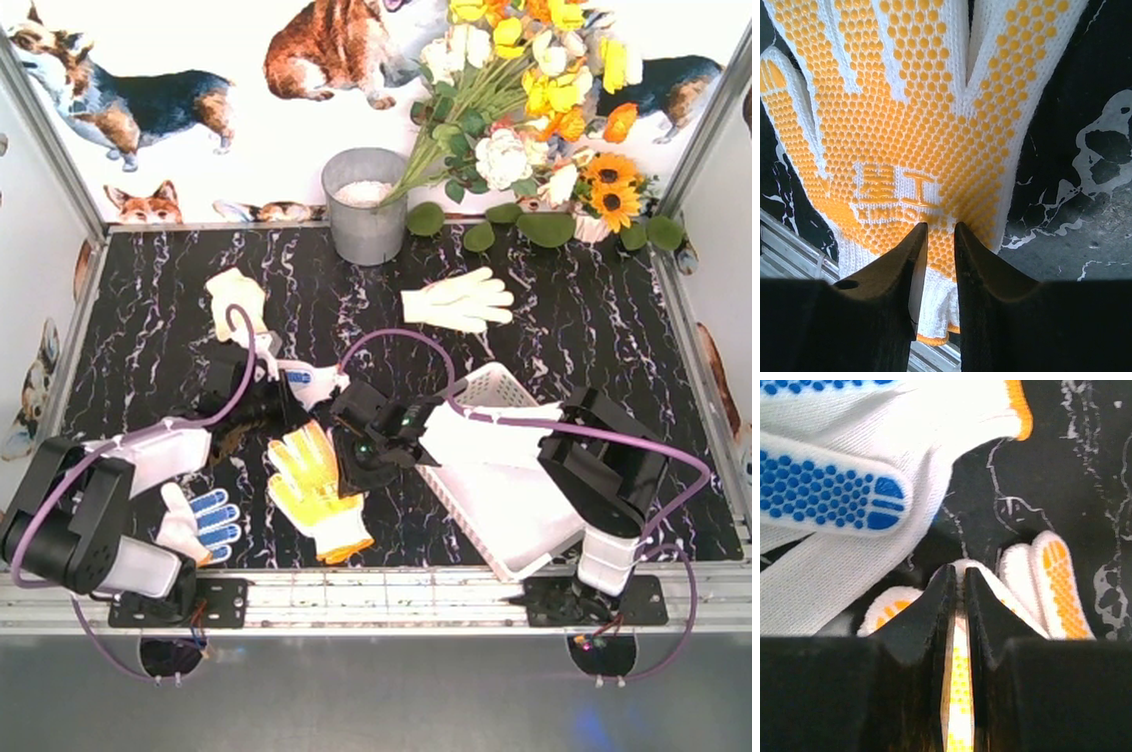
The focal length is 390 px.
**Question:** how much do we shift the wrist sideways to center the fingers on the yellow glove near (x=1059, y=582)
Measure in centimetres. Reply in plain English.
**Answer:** For the fingers to line up with the yellow glove near (x=1059, y=582), the hand should shift 4.7 centimetres to the right.

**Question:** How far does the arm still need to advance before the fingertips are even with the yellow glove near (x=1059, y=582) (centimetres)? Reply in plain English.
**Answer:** Projected onto the approach axis, the distance from the fingertips to the yellow glove near (x=1059, y=582) comes to 1.8 centimetres.

